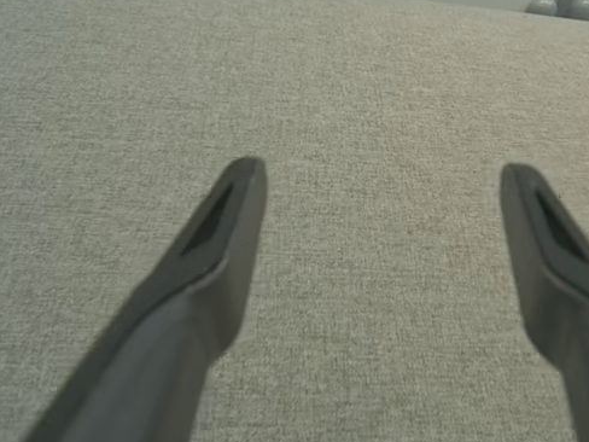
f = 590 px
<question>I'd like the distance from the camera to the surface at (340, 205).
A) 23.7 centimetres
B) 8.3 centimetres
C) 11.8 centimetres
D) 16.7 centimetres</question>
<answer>A</answer>
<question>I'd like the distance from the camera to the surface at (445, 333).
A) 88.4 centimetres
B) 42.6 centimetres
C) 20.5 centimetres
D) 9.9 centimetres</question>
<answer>C</answer>
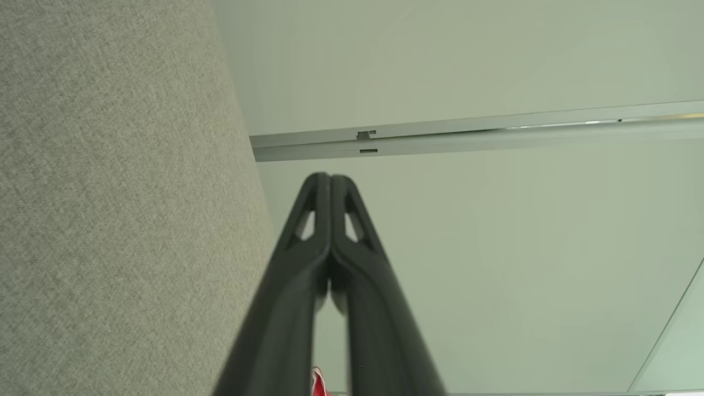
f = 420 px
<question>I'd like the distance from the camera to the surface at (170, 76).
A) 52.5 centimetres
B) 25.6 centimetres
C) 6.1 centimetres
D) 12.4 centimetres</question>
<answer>B</answer>
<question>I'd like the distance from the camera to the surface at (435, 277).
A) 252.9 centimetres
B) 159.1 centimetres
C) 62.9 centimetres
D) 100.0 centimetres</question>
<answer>D</answer>
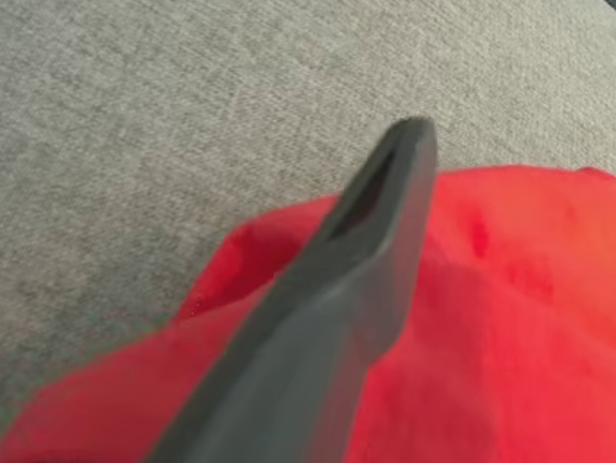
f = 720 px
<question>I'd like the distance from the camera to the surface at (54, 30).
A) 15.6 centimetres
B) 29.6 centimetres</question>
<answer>A</answer>
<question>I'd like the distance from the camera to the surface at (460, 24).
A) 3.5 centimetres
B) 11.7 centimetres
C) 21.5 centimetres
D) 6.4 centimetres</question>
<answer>C</answer>
